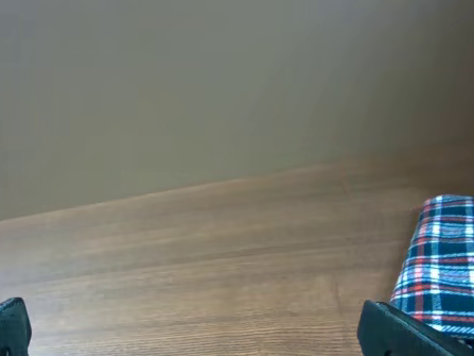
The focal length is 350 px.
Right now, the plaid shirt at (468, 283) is twenty-eight centimetres from the gripper tips.
